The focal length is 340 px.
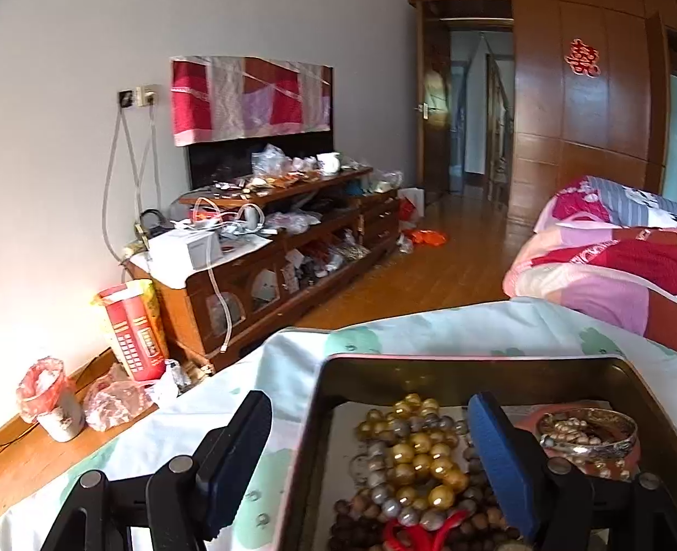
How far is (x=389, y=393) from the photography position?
19.9 centimetres

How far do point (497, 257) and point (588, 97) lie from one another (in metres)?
1.69

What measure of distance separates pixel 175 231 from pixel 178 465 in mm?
1137

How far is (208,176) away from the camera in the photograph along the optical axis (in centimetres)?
131.2

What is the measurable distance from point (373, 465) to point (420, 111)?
10.531ft

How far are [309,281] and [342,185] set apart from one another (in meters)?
0.55

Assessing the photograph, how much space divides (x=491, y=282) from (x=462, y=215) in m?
1.39

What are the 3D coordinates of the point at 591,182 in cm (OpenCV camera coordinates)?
(119.9, -48.5, 125.4)

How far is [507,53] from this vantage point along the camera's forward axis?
2909 mm

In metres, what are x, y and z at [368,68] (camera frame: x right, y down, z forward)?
(0.183, -1.532, 2.151)

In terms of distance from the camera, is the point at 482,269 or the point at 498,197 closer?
the point at 482,269

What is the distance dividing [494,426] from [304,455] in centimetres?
9.0

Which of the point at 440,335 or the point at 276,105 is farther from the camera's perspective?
the point at 276,105

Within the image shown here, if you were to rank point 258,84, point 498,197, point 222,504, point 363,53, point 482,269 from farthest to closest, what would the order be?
point 498,197
point 363,53
point 482,269
point 258,84
point 222,504

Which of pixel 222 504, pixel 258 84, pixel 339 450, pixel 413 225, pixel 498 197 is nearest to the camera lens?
pixel 222 504

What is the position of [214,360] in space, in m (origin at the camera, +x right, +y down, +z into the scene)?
(-0.434, 0.283, 1.087)

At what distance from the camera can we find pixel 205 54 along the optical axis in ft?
3.96

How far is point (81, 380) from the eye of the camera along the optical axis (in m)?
0.99

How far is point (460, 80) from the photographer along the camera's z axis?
336.0cm

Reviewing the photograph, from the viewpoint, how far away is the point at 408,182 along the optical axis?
295.3cm

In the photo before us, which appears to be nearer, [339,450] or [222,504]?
[222,504]

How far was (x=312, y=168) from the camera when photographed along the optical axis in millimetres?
1436

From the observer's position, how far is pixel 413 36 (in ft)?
8.51
